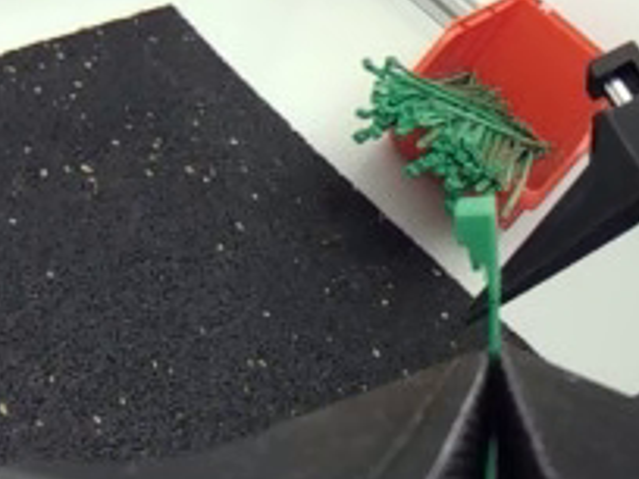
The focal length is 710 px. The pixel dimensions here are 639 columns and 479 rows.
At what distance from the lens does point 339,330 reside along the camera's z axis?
0.434 meters

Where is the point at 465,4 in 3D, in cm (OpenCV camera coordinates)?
(16.5, -27.7, 79.0)

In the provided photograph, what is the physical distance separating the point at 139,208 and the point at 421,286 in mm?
199

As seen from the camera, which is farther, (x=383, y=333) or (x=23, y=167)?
(x=383, y=333)

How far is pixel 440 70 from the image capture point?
0.596m

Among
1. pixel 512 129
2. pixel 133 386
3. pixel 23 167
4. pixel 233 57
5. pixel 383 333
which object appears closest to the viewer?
pixel 133 386

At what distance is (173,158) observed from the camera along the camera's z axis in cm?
46.3

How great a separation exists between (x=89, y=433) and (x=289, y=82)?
364mm

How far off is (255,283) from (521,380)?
1.144 ft

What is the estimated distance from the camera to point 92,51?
48.7cm

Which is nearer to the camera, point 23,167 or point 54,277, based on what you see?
point 54,277

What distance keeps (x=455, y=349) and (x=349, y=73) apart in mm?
299

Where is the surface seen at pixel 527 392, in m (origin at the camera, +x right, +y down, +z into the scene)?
(0.024, 0.019, 0.080)

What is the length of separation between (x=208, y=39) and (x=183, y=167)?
171 mm

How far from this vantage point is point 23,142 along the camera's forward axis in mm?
410

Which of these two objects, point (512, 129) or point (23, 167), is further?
point (512, 129)

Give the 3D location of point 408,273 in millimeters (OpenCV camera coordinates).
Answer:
(62, 24, 493)

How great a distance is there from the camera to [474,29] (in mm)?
578

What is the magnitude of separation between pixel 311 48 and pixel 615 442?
2.036ft

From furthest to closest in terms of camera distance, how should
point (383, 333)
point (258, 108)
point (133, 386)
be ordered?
point (258, 108) > point (383, 333) > point (133, 386)

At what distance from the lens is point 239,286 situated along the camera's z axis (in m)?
0.423

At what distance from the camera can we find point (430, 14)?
81.5 centimetres

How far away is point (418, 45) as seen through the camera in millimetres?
747
